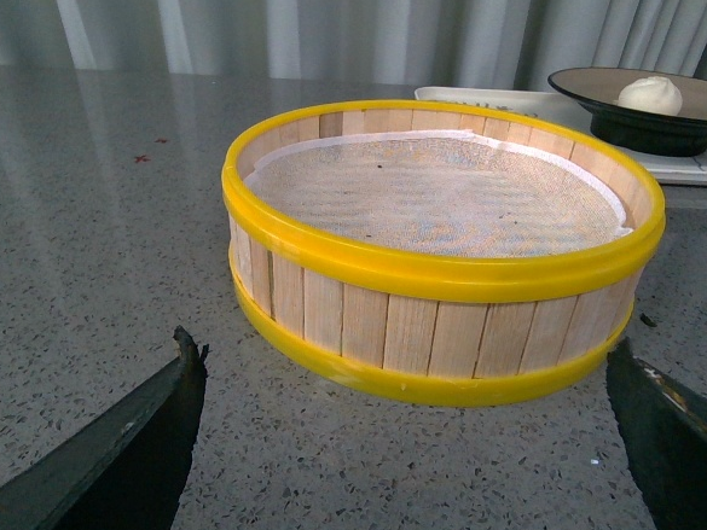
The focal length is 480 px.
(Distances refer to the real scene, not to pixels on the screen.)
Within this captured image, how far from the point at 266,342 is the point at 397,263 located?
8.7cm

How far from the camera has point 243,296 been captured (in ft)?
0.749

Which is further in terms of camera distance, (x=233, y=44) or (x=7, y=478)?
(x=233, y=44)

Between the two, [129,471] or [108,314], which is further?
[108,314]

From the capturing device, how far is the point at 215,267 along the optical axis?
10.66 inches

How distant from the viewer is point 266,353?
0.708ft

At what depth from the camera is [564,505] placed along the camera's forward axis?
0.159m

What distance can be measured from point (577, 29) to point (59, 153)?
646 millimetres

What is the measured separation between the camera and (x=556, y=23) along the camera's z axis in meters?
0.663

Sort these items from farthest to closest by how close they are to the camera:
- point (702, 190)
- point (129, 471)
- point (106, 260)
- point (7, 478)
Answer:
point (702, 190), point (106, 260), point (7, 478), point (129, 471)

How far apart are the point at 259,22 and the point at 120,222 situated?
1.551 feet

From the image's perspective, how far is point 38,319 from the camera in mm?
227

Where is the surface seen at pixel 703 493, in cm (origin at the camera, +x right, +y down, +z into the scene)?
(5.5, 3.6, 7.4)

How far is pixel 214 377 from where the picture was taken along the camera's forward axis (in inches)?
7.96

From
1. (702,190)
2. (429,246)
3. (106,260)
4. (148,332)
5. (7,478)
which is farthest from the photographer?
(702,190)

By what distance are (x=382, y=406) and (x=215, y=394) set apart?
0.067 meters

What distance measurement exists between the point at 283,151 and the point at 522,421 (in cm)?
20.8

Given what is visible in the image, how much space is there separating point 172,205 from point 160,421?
0.280 m

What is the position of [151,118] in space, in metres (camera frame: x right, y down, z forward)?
(-0.212, -0.154, 0.508)

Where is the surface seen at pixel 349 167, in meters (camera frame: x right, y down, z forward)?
(-0.002, -0.066, 0.327)

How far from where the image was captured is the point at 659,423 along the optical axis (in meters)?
0.083

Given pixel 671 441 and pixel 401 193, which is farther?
pixel 401 193

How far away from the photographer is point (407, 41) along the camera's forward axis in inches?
25.87
